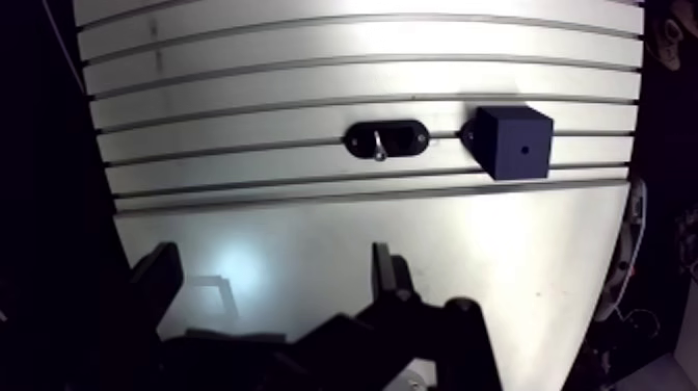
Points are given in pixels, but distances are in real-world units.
Prompt: Between pixel (x=419, y=172) and pixel (x=608, y=286), how far is it?
Response: 17.3 inches

Prompt: Pick the farther one: pixel (x=594, y=137) or pixel (x=648, y=369).
Response: pixel (x=648, y=369)

Prompt: need distance pixel (x=124, y=122) to pixel (x=648, y=369)
Response: 134.2 inches

Prompt: How far away from the viewer does pixel (x=485, y=34) sit?
Response: 17.1 inches

Prompt: Tell me if pixel (x=419, y=172) is nearer to the camera than 10 inches.
Response: no

Prompt: How far away does pixel (x=608, y=286) sit from the point where this was shot?
Response: 23.8 inches

Prompt: What distance separates pixel (x=124, y=122) from the camera?
Response: 18.5 inches

